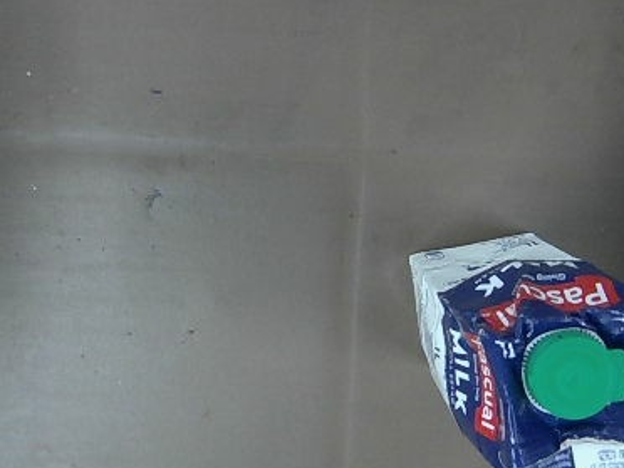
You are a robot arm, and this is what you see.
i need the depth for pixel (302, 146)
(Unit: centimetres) I'd say 45.4cm.
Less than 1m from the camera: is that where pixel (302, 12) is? yes
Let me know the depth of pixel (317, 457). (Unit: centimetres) Approximately 47.6cm.
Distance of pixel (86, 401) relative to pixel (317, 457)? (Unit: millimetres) Roughly 145mm in a straight line.
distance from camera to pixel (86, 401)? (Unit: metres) It's roughly 0.473m from the lens.
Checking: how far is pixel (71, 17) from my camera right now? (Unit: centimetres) Depth: 44.7cm.
